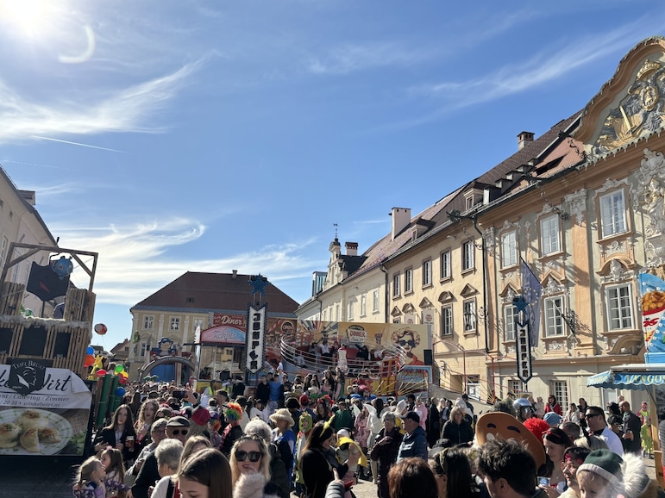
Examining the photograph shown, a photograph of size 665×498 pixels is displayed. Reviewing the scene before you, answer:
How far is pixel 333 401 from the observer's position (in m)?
16.3

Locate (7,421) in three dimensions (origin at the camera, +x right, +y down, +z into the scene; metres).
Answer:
(-6.34, 3.37, 10.39)

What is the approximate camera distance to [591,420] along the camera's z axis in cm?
654

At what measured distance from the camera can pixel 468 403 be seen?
17925 mm

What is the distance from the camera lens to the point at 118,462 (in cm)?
514

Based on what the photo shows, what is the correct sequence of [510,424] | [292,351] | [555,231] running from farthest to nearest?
1. [292,351]
2. [555,231]
3. [510,424]

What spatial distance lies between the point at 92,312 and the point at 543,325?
17.6 meters

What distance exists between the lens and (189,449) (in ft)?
14.1

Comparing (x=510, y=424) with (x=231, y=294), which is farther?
(x=231, y=294)

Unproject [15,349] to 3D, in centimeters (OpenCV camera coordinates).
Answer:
(-668, 212, 1122)

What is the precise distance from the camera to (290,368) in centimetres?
2882

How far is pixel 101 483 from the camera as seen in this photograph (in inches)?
184

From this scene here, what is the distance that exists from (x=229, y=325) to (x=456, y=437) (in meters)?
22.4

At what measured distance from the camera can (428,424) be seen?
14401 millimetres

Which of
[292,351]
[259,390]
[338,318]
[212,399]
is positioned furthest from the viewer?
[338,318]

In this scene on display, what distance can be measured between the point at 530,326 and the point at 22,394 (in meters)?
17.2

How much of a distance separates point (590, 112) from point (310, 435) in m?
20.1

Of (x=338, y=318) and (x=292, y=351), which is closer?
(x=292, y=351)

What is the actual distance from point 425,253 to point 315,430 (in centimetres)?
2816

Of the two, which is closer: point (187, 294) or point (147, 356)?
point (147, 356)

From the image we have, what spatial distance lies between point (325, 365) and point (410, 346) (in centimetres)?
479

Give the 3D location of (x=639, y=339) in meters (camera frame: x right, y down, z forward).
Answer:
(10.35, 3.07, 18.12)

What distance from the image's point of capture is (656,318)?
43.5 feet
